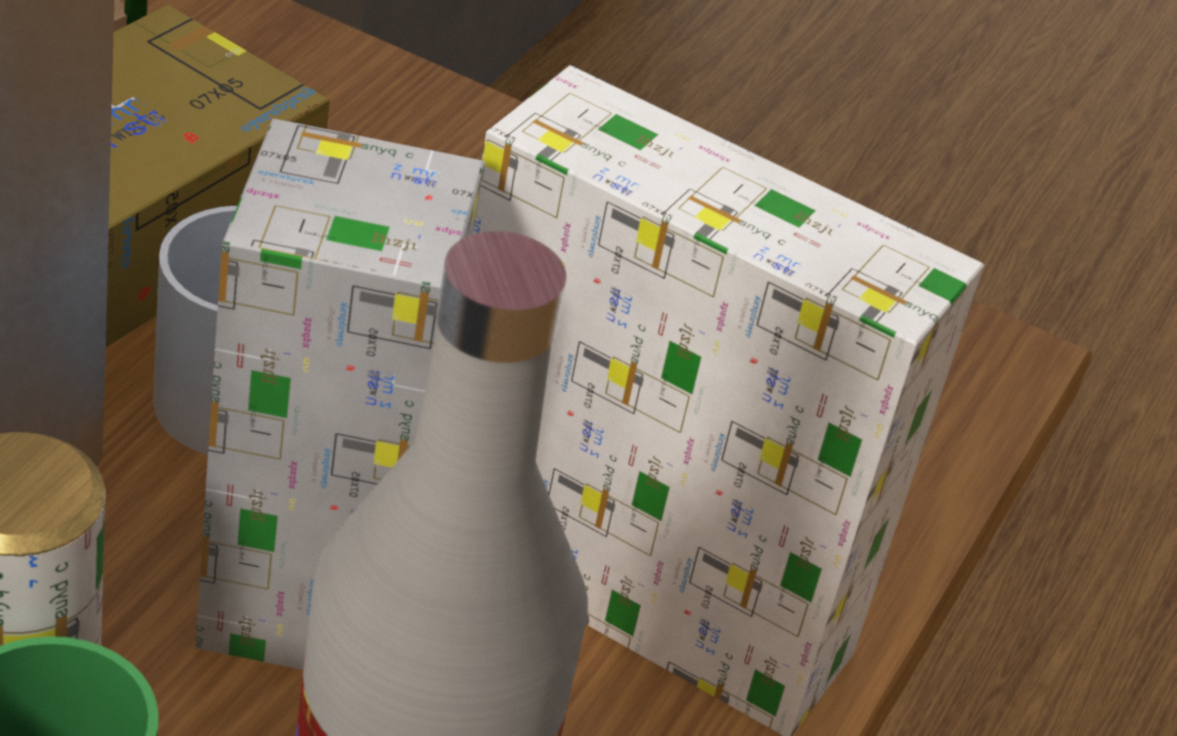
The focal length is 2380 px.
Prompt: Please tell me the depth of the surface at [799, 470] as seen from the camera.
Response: 80.7 cm

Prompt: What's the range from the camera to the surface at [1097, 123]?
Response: 288.5 cm

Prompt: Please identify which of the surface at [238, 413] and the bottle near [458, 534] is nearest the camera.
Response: the bottle near [458, 534]

